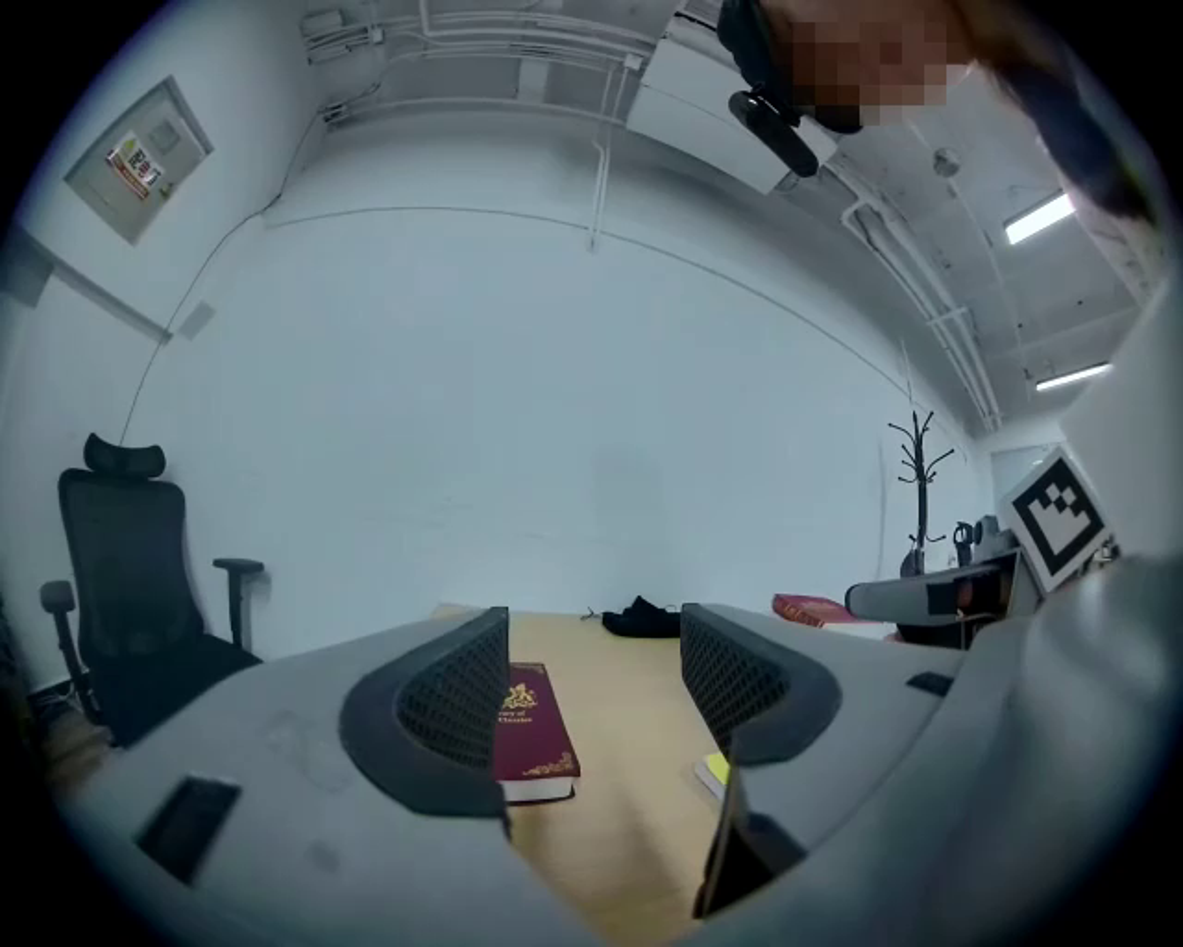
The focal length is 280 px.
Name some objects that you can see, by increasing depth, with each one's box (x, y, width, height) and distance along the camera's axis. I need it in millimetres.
- red book: [773, 594, 99, 33], 557 mm
- black cloth: [601, 596, 79, 42], 700 mm

